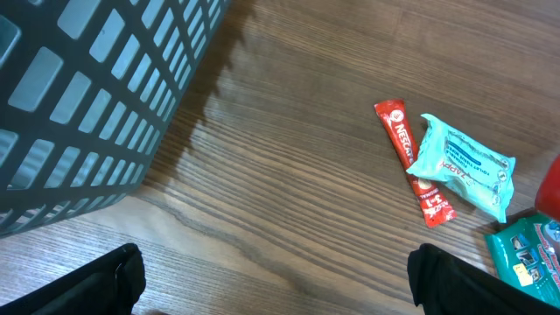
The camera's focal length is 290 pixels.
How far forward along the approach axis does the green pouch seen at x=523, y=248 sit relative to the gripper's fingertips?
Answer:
about 16.7cm
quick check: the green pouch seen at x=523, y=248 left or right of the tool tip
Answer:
right
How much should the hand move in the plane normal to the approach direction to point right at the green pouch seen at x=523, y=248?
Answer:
26.9cm to the right, 15.5cm down
